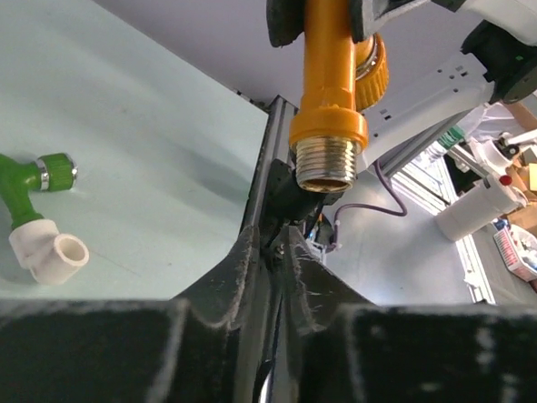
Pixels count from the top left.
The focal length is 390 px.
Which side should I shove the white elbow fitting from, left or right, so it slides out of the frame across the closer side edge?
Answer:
Right.
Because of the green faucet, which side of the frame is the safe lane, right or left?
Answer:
Right.
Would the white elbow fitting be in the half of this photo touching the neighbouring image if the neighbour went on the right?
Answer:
No.
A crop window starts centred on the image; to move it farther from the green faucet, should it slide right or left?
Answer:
Right.
